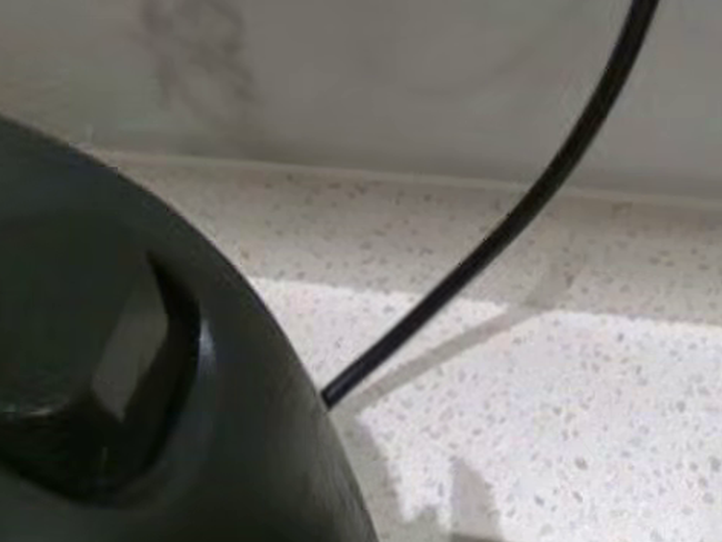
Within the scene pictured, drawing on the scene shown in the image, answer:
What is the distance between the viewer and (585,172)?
0.321 meters

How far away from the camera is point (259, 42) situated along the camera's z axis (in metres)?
0.308

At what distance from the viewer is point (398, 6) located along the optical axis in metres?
0.290

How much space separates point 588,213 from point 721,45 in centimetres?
7.1

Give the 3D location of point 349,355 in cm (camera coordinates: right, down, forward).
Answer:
(-0.4, 3.0, 33.9)

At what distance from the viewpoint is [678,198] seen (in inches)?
12.66

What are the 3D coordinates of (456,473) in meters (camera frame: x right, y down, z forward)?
(0.030, 0.064, 0.306)

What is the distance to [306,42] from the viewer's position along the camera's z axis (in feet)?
1.000

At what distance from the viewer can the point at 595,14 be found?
0.280 meters

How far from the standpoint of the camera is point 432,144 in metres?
0.325

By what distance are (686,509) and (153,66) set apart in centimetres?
21.5

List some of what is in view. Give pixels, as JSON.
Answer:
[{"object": "black cord", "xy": [545, 189]}]

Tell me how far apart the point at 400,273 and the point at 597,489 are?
99 mm

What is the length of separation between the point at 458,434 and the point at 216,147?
12.7 centimetres

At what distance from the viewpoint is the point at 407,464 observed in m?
0.311
